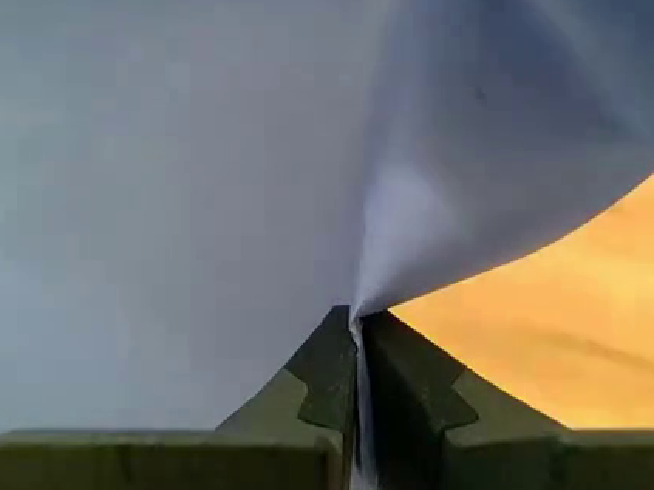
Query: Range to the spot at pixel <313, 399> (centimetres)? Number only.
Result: 6.5
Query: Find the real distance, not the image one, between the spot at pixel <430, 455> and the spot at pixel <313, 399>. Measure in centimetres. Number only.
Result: 1.6
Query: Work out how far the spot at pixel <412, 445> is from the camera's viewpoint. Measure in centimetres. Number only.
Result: 7.0
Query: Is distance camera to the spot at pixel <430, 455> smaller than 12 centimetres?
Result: Yes.
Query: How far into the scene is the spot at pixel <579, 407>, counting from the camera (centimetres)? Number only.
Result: 23.8
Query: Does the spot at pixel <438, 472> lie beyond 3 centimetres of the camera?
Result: Yes.
